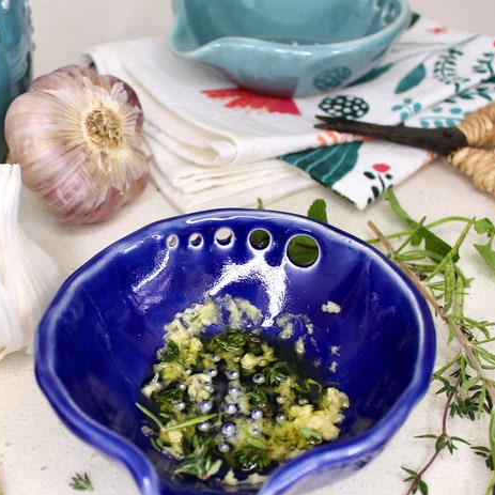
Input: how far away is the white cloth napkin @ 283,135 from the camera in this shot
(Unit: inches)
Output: 20.6 inches.
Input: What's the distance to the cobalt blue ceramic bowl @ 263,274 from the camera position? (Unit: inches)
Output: 17.5 inches.
